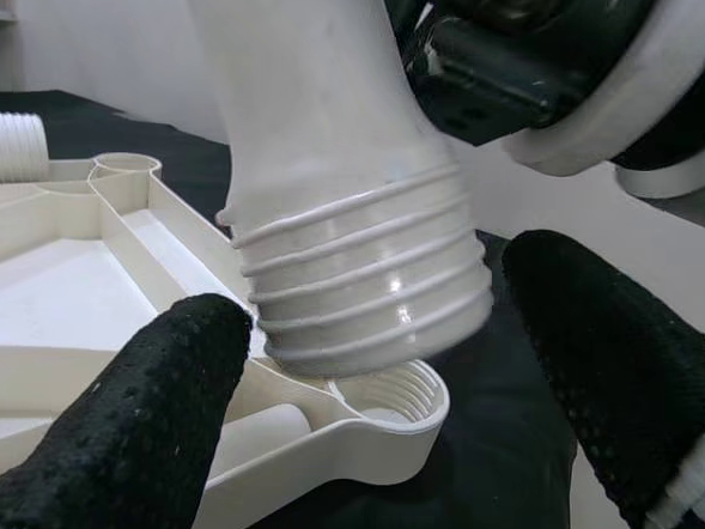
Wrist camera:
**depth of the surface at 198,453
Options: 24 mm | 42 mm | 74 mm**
74 mm

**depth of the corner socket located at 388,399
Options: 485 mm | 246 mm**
246 mm

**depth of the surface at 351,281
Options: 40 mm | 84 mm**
84 mm

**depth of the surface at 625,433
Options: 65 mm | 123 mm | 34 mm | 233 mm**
65 mm

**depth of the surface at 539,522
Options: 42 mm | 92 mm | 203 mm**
203 mm

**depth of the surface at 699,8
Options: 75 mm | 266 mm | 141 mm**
75 mm

